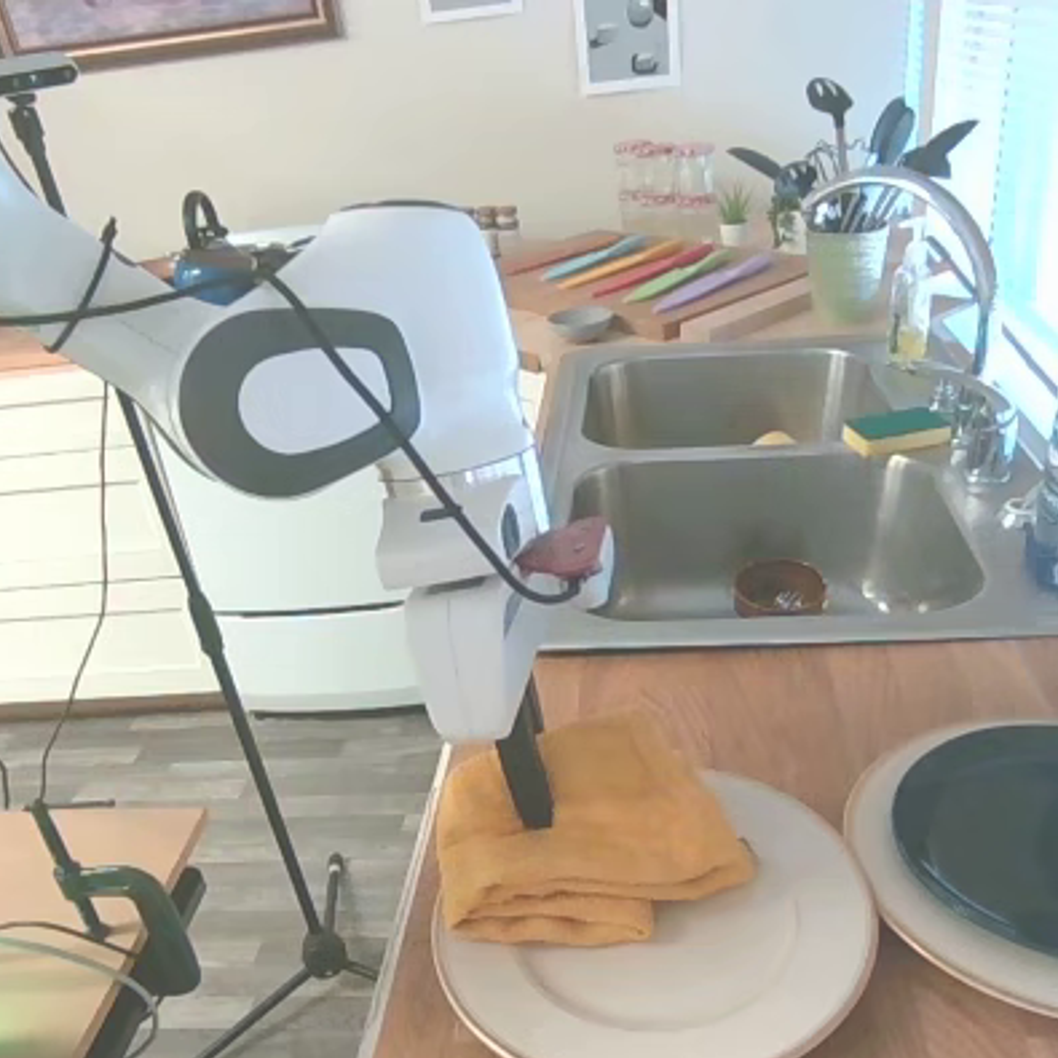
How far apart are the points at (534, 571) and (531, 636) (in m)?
0.055
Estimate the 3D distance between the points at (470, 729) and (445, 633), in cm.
4.9
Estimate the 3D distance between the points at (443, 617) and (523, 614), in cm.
9.8
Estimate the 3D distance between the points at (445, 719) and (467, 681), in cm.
2.3
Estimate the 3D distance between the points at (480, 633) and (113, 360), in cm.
25.3
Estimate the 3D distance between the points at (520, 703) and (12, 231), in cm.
34.8
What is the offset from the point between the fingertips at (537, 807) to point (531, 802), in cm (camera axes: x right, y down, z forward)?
-0.3, -0.5, -1.1
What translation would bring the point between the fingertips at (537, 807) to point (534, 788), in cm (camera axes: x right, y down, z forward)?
-0.1, -1.4, -1.7
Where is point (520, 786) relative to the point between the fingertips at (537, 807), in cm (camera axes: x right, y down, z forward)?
-0.9, -1.5, -1.7
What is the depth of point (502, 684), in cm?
50.5
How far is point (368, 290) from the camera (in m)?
0.492
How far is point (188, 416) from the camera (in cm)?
47.3
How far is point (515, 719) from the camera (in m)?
0.595
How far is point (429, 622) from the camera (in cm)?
50.1
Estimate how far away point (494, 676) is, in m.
0.501
